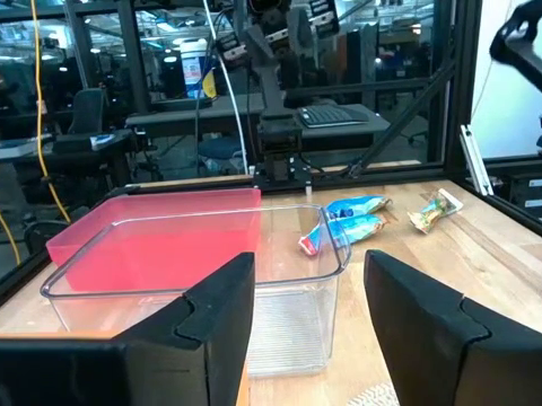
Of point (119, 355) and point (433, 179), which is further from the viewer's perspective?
point (433, 179)

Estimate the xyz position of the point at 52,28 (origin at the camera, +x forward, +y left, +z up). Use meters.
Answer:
(3.139, 1.863, 1.489)

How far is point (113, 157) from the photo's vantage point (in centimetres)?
209.6

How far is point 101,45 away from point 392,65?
2.458 meters

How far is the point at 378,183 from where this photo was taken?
2.512 feet

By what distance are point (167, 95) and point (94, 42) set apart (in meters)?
2.407

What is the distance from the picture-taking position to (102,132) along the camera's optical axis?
7.309 ft

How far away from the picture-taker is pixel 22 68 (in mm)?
3393

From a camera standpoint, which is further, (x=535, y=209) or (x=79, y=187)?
(x=79, y=187)

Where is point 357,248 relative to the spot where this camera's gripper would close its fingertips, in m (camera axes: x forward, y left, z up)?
(0.413, -0.112, -0.045)

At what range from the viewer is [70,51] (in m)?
3.199

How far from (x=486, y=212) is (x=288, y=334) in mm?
477

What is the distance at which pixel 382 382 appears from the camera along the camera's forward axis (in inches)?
11.70

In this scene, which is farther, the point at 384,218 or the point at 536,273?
the point at 384,218

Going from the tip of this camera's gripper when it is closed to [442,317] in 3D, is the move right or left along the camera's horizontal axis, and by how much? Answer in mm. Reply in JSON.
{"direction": "right", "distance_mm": 19}

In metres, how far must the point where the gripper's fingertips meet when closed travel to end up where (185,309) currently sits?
0.049

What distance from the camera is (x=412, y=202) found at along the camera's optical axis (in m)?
0.666

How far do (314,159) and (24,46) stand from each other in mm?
3564

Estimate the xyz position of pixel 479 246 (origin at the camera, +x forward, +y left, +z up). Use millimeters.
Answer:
(496, -288, -60)

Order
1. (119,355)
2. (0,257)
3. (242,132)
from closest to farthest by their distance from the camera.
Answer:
(119,355) < (242,132) < (0,257)

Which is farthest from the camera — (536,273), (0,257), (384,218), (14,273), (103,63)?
(103,63)

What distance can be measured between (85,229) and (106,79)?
3126 mm

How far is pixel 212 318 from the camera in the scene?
2.56 inches

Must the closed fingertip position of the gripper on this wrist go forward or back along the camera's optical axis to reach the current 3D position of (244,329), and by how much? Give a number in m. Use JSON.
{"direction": "back", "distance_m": 0.022}

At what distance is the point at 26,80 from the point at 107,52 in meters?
0.910

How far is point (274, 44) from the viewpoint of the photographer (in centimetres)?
53.7

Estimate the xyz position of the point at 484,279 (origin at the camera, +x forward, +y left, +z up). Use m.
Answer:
(0.422, -0.252, -0.090)
